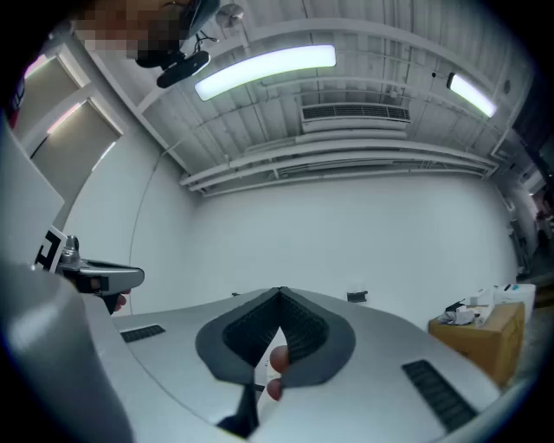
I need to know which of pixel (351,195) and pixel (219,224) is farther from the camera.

pixel (219,224)

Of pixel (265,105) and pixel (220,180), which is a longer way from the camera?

pixel (220,180)

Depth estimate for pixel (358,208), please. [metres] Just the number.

1.32

